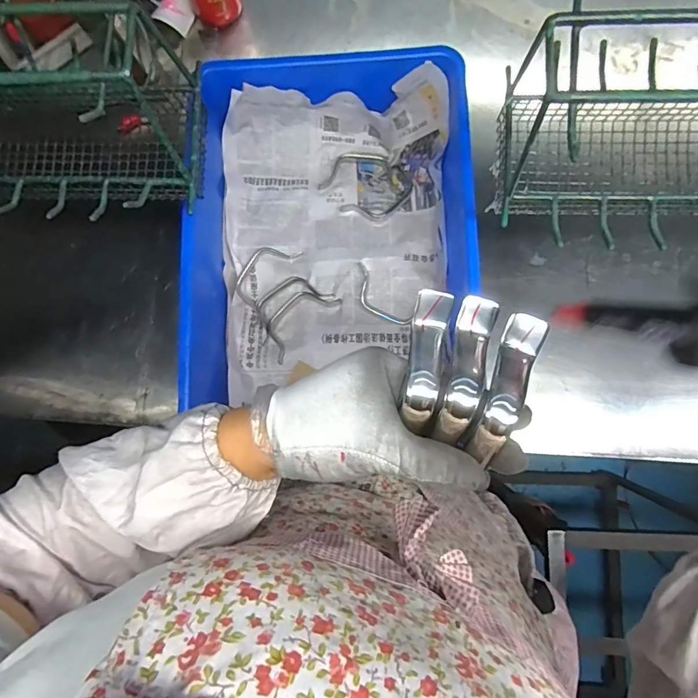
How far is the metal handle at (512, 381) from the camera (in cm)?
24.4
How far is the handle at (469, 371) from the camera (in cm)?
24.4
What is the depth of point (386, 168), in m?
0.688
